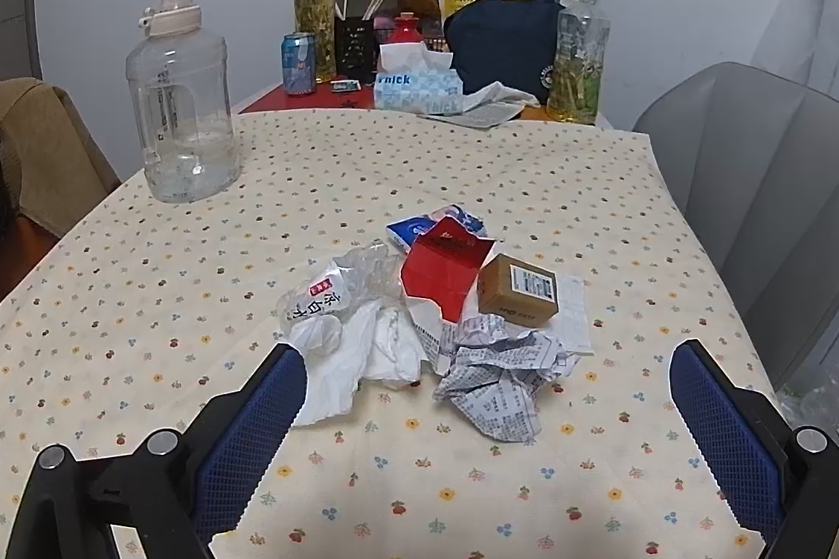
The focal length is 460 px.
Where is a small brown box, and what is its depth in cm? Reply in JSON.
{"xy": [518, 291], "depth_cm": 28.0}
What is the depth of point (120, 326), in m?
0.262
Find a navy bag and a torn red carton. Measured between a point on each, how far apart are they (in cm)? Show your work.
Navy bag: pixel (505, 48), depth ~ 76.1 cm
Torn red carton: pixel (445, 267), depth ~ 30.0 cm
Offset across the image ~ 33.5 cm
Depth offset = 76.1 - 30.0 = 46.1 cm
Straight-line distance = sqrt(offset across the image**2 + depth offset**2) = sqrt(33.5**2 + 46.1**2) = 57.0 cm
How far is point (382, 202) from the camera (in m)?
0.459
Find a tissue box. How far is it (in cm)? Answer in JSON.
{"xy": [419, 89], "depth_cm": 68.0}
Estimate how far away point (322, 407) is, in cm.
22.1
